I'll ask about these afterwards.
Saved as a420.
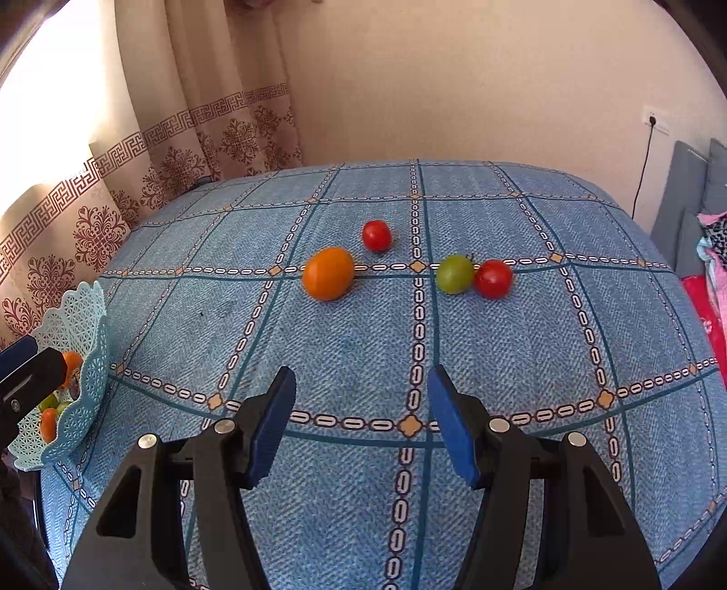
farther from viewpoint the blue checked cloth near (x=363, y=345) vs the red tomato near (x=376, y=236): The red tomato
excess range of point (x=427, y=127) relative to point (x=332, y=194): 50 cm
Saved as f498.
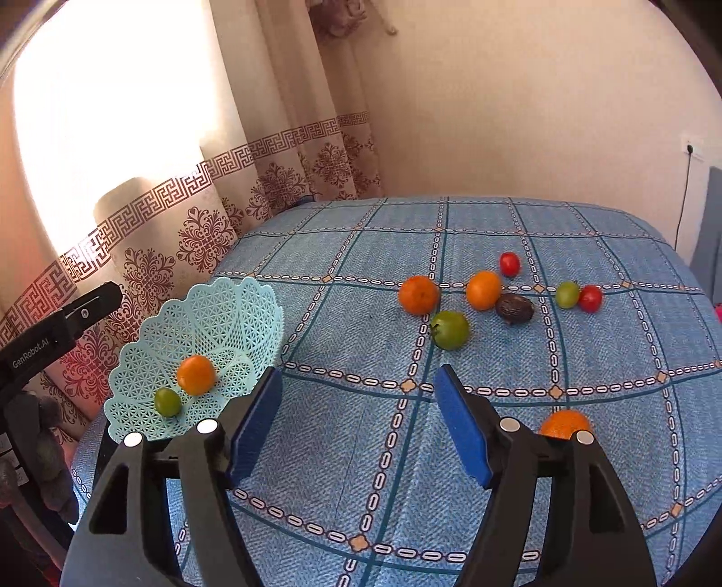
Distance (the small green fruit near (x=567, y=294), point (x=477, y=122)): 91 cm
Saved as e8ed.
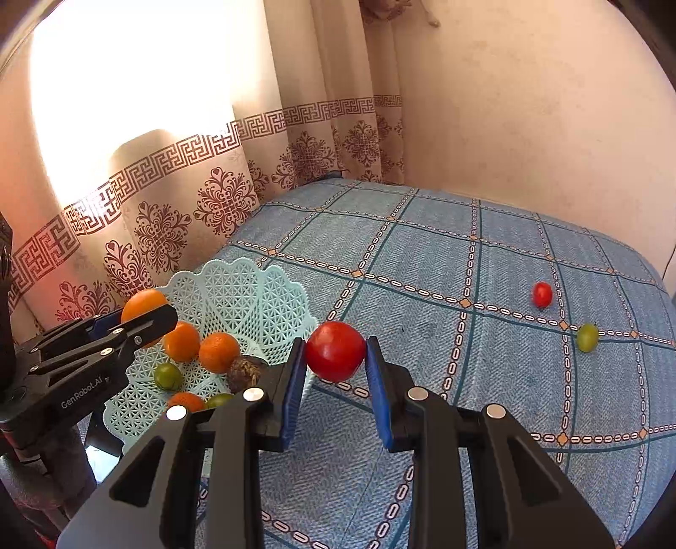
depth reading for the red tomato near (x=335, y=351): 11 cm
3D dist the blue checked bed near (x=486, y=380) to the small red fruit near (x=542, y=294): 12 cm
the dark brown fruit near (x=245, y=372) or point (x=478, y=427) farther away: The dark brown fruit near (x=245, y=372)
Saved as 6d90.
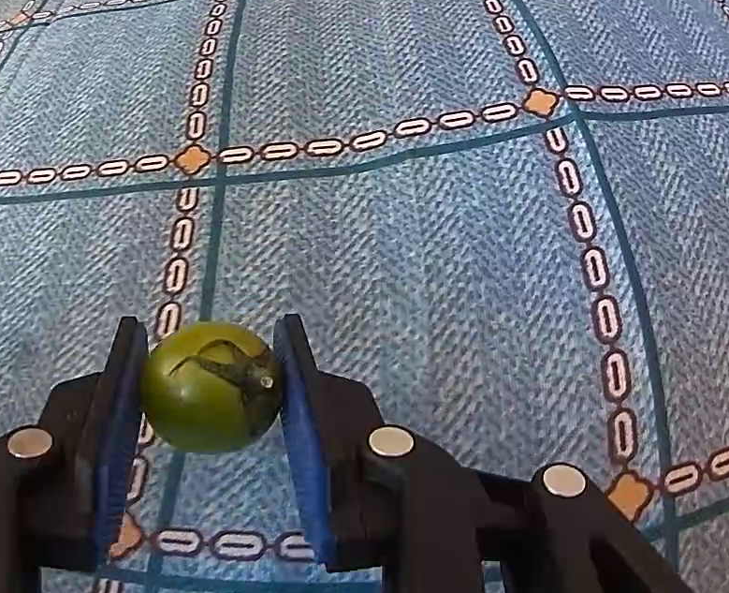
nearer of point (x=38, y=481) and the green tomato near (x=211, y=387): Point (x=38, y=481)
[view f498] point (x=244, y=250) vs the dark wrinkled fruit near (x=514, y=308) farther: Point (x=244, y=250)
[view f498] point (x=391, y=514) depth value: 14 cm
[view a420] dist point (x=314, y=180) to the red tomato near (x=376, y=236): 22 cm
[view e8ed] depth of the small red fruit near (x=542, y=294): 21 cm
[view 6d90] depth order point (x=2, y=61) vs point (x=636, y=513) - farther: Point (x=2, y=61)
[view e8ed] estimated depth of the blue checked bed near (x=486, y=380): 18 cm
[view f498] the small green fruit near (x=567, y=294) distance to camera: 22 cm
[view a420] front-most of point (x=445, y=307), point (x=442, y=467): Point (x=442, y=467)
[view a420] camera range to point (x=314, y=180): 39 cm
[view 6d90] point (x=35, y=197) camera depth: 19 cm
